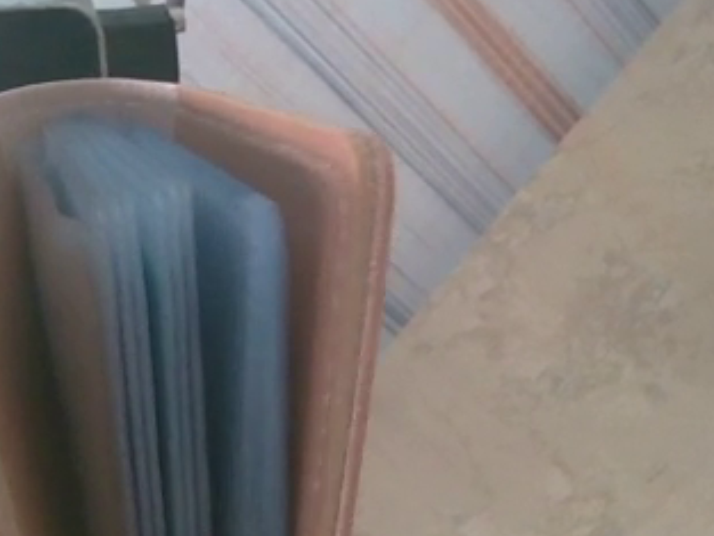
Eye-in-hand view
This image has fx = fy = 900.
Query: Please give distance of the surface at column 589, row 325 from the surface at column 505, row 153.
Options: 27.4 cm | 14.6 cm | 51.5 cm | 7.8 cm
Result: 27.4 cm
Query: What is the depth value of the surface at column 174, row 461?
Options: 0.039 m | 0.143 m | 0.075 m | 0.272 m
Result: 0.075 m
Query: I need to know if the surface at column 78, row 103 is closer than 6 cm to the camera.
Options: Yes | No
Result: No
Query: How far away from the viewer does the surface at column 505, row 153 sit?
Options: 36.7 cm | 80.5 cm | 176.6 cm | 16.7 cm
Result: 80.5 cm
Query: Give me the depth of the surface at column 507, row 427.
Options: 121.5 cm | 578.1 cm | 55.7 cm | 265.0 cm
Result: 55.7 cm
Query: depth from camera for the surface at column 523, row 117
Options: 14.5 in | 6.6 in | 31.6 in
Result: 31.6 in
